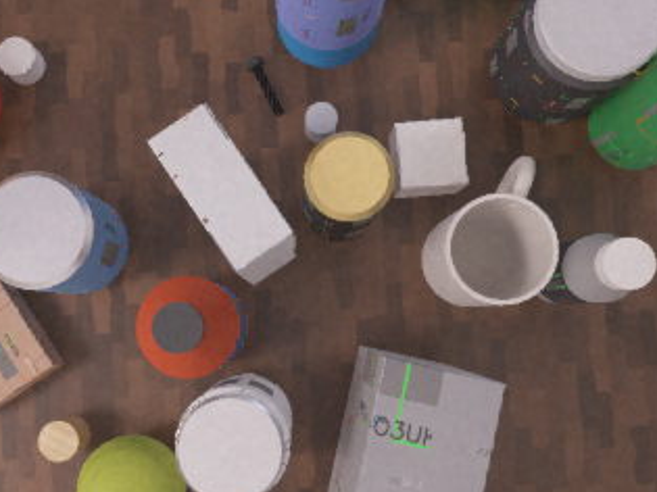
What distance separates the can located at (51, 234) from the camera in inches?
Maybe 19.0 inches.

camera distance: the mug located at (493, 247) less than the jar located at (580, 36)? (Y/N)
N

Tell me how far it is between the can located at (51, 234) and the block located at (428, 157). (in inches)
approx 10.1 inches

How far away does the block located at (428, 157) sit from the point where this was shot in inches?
Roughly 22.0 inches from the viewpoint.

